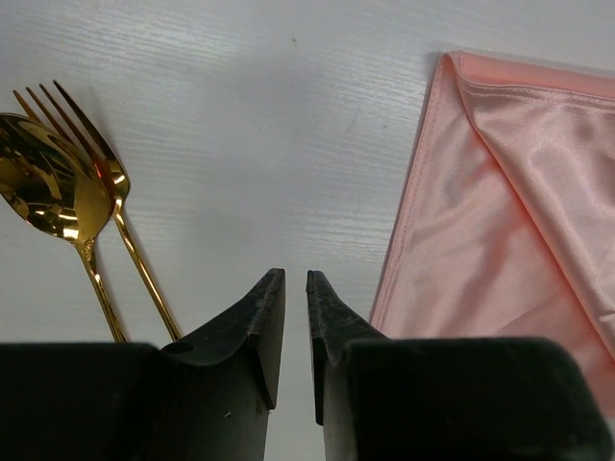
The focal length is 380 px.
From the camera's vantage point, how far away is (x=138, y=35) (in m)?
0.162

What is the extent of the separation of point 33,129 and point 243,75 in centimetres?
8.9

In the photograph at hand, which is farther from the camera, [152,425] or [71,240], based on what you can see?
[71,240]

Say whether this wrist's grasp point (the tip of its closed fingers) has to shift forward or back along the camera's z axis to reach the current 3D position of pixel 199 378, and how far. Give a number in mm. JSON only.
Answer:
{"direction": "back", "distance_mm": 105}

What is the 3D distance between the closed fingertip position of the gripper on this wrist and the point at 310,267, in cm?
6.9

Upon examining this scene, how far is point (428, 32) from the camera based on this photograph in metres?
0.181

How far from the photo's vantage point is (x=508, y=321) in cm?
25.7

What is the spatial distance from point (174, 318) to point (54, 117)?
0.385 feet

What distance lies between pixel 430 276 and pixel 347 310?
0.149 meters

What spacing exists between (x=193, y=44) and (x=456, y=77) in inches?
5.07

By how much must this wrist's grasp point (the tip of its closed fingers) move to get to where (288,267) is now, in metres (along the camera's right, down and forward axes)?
(-0.006, 0.002, 0.066)

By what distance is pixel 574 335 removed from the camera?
272 mm

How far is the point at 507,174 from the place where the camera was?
0.215m

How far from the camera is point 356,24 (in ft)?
0.574

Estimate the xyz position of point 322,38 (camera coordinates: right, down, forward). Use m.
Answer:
(0.006, -0.092, 0.175)

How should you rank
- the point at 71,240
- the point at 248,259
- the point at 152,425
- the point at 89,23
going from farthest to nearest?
the point at 248,259, the point at 71,240, the point at 89,23, the point at 152,425

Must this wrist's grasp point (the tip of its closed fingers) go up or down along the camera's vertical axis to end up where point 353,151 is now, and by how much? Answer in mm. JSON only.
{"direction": "up", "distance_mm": 61}

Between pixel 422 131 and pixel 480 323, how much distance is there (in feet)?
0.458

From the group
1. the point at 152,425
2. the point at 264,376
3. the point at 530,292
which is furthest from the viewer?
the point at 530,292

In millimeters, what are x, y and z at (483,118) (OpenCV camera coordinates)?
(93, -63, 199)

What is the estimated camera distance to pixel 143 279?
20.2 cm

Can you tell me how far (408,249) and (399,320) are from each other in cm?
5.0

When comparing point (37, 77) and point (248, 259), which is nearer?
point (37, 77)

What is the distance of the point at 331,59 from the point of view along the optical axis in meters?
0.179

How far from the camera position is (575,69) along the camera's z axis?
0.658 feet

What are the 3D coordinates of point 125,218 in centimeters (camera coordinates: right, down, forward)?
(-9.4, -0.9, 19.0)

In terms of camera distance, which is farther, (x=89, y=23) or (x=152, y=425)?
(x=89, y=23)
